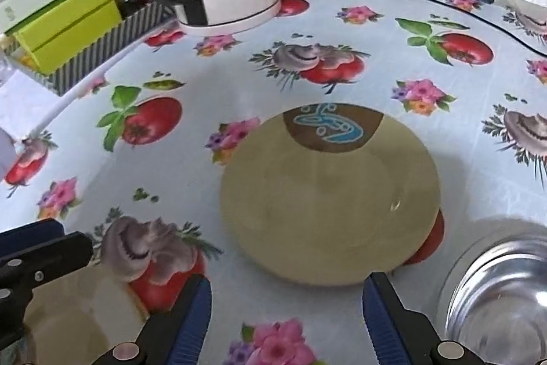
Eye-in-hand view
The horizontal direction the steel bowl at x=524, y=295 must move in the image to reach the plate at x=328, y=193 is left.
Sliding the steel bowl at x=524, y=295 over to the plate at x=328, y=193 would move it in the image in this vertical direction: up.
